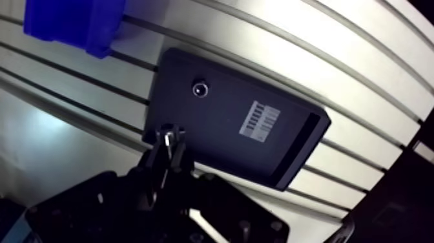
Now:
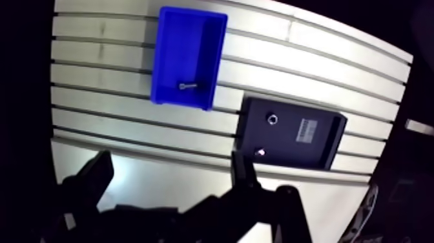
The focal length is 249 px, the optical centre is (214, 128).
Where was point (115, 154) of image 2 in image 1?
[17, 96]
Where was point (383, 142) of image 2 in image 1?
[381, 172]
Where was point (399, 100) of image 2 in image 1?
[423, 117]
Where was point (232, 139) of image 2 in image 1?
[143, 106]
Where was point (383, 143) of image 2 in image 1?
[381, 174]
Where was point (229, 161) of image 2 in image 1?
[140, 136]
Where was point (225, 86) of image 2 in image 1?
[138, 26]
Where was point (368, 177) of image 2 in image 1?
[344, 212]
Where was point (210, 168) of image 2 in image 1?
[112, 139]
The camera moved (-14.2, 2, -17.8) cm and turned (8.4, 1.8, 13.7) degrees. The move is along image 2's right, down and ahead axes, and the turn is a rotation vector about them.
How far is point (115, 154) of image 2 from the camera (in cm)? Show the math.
Match in image 1: (17, 96)
Lens distortion: too large to triangulate
Depth ≈ 49.4 cm
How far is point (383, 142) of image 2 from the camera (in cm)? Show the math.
Match in image 1: (381, 172)
Lens distortion: too large to triangulate
Depth ≈ 51.4 cm
